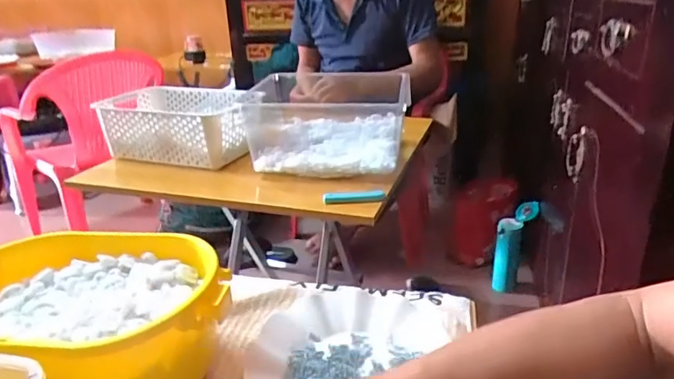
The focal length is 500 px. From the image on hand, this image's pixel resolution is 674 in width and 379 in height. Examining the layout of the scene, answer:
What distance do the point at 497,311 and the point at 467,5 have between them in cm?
109.3

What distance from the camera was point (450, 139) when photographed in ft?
5.861

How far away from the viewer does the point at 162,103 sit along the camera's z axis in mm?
1096

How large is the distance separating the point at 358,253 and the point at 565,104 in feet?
2.550

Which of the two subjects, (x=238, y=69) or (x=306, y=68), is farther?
(x=238, y=69)

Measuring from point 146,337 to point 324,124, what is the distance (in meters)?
0.776

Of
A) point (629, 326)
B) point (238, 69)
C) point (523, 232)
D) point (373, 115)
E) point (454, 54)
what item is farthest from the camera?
point (238, 69)

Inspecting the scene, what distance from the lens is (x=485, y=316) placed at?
137.5cm

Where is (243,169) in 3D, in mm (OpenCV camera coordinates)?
(-177, -39, 952)

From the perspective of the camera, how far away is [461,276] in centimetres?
154.0

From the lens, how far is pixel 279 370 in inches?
17.13

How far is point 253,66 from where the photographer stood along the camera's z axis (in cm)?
202.3

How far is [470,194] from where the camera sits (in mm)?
1497

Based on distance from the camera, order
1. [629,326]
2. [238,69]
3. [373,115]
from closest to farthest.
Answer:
[629,326] < [373,115] < [238,69]

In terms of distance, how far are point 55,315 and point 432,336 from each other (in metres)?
0.335

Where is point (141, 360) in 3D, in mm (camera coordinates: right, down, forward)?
(-144, 126, 369)

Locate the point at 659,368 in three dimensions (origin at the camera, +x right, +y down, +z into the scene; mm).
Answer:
(208, 116, 323)

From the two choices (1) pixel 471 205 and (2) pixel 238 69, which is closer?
(1) pixel 471 205

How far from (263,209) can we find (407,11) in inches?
33.30

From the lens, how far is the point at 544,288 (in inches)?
55.81

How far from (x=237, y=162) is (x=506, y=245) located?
2.577ft

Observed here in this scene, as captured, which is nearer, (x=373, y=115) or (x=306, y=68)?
(x=373, y=115)

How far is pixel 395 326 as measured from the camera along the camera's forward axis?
1.619 ft
